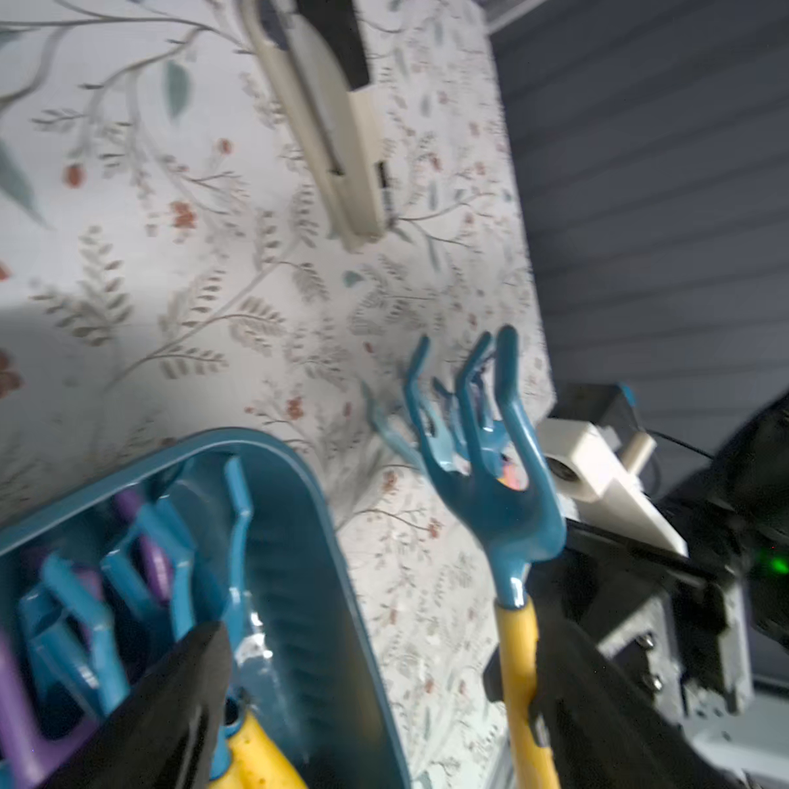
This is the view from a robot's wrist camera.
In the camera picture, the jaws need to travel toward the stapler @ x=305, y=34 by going up.
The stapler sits 0.25 meters from the camera.
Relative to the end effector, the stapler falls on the left.
